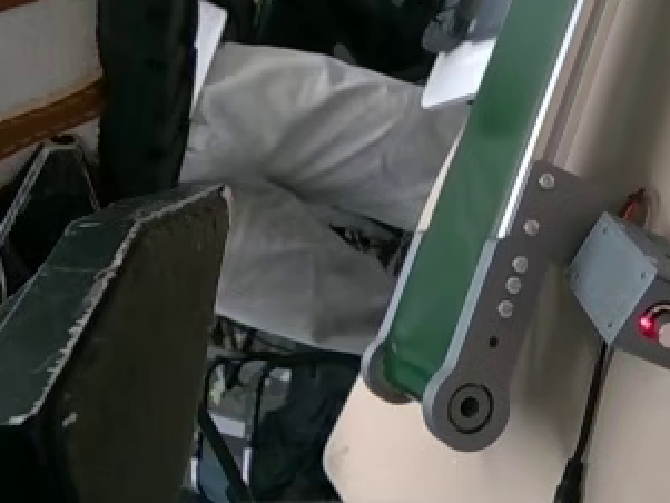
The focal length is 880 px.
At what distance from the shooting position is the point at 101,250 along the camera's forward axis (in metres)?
0.075

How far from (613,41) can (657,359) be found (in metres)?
0.220

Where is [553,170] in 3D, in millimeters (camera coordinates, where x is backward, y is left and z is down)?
(-390, -99, -37)

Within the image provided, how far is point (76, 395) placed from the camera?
0.210 feet

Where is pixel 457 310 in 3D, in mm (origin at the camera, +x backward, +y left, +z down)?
(-403, -57, 27)

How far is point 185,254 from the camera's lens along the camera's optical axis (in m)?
0.089

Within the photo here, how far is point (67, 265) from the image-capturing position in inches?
2.91

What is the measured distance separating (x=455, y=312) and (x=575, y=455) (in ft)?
0.267

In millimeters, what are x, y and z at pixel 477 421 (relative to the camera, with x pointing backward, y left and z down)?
(-382, -62, 73)

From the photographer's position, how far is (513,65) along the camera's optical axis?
1.471 feet

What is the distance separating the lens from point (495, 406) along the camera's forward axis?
38.3cm

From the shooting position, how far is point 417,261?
471 millimetres

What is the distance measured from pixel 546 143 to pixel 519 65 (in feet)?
0.223

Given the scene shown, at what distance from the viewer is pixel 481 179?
1.417ft

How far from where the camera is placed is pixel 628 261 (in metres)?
0.347

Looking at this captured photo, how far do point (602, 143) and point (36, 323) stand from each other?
16.84 inches
